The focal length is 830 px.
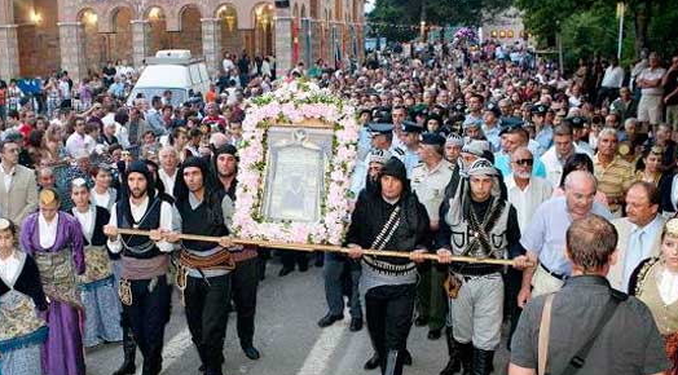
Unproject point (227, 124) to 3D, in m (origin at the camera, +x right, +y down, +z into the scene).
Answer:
(-2.01, -1.13, 14.86)

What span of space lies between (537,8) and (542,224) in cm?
2396

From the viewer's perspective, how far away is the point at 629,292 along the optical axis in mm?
5713

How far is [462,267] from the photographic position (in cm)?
682

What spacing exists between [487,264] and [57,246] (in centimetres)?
379

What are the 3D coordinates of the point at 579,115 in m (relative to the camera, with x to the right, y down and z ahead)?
(3.77, -1.13, 13.06)

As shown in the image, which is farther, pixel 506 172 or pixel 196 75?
pixel 196 75

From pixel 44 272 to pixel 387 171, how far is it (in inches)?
127

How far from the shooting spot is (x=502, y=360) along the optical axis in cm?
802

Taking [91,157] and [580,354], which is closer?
[580,354]

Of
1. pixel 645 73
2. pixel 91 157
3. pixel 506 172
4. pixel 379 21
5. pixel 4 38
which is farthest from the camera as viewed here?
pixel 379 21

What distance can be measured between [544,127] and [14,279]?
27.2ft

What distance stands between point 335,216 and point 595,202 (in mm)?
2191

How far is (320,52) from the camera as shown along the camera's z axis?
46.6m

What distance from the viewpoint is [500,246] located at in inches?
268

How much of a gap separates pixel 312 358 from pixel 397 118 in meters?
5.52

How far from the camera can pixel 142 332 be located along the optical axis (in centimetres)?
726

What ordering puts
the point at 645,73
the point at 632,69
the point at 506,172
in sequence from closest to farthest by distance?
the point at 506,172, the point at 645,73, the point at 632,69

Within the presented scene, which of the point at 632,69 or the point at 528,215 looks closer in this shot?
the point at 528,215

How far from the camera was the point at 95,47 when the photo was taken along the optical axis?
1737 inches

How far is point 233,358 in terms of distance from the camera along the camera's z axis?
8.14 metres

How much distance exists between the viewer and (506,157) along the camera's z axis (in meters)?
9.89

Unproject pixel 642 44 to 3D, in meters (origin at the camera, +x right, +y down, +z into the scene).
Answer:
(8.88, -4.18, 24.38)
